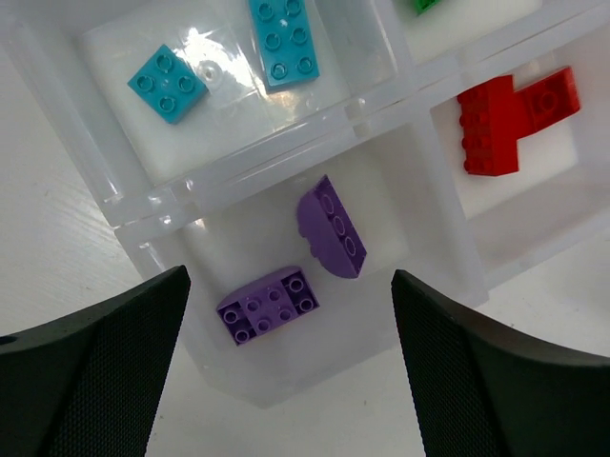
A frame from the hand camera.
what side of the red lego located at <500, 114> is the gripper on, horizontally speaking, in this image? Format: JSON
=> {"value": "left"}
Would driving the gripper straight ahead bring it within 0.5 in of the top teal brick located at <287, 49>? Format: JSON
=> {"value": false}
